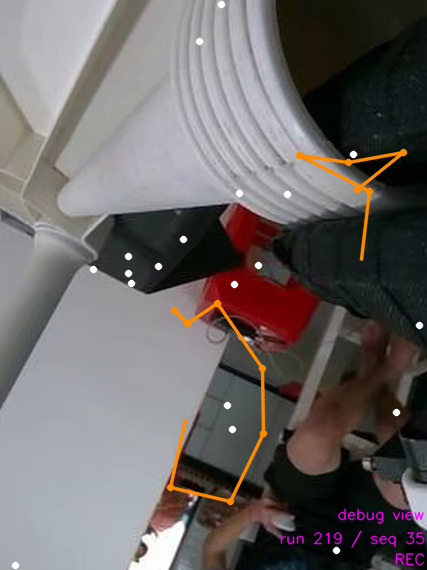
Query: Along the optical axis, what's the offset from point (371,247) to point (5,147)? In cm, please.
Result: Around 30.1 cm deeper.
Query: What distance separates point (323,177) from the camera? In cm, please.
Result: I'd say 6.7 cm.
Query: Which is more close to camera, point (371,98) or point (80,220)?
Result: Point (371,98) is nearer the lens.
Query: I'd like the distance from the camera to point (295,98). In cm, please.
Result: It's about 6.2 cm away.
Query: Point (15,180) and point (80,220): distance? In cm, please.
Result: My estimate is 5.3 cm.
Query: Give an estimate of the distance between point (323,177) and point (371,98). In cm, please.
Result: I'd say 1.0 cm.
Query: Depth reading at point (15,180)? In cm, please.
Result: Maybe 40.9 cm.
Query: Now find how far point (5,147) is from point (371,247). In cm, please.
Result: I get 34.4 cm.
